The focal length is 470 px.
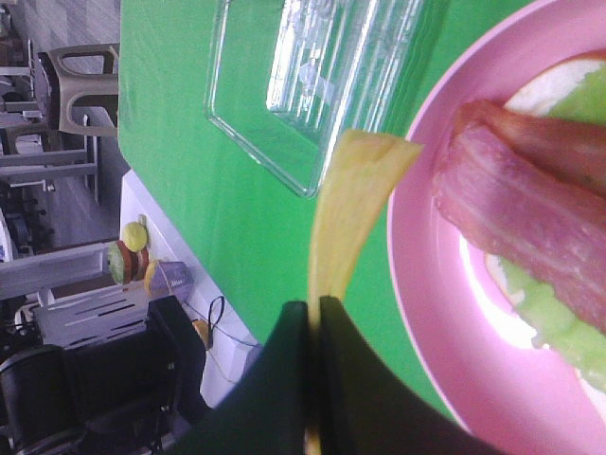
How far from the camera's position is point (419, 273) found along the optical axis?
247mm

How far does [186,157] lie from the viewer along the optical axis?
0.502 m

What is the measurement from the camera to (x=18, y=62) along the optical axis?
323.5 centimetres

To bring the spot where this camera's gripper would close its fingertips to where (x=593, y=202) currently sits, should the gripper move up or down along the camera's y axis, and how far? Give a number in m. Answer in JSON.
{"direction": "up", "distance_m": 0.042}

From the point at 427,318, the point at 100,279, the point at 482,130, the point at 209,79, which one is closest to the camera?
the point at 482,130

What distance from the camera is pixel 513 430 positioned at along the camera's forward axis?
219 millimetres

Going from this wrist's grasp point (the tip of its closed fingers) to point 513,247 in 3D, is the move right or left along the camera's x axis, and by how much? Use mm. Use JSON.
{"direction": "right", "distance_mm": 83}

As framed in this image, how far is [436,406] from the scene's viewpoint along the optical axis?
0.280 metres

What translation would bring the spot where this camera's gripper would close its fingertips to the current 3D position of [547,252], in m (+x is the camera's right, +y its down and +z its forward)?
(0.092, -0.023, 0.072)

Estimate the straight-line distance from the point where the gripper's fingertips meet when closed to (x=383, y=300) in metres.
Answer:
0.193

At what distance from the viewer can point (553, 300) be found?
7.49 inches

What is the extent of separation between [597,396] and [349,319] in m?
0.140

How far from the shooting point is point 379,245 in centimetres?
29.8

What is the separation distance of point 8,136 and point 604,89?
3.285 metres

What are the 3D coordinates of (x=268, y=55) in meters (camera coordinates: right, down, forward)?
(-0.026, -0.117, 0.358)

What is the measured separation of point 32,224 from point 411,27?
14.714 ft

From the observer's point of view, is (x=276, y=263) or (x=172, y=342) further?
(x=172, y=342)

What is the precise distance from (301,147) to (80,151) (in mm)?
3034

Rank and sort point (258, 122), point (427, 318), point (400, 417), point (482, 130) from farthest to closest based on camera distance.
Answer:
point (258, 122) → point (427, 318) → point (482, 130) → point (400, 417)

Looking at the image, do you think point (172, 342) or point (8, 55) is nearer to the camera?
point (172, 342)

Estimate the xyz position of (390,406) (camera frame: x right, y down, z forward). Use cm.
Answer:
(1.3, 2.9, 7.2)

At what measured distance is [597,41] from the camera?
0.178 m

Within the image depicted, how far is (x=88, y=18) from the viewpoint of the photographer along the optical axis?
2685 mm

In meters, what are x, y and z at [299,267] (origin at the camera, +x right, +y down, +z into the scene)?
(-0.003, 0.044, 0.371)

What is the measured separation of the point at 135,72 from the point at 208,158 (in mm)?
196

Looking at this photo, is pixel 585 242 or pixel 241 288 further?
pixel 241 288

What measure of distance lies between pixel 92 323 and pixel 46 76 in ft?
3.363
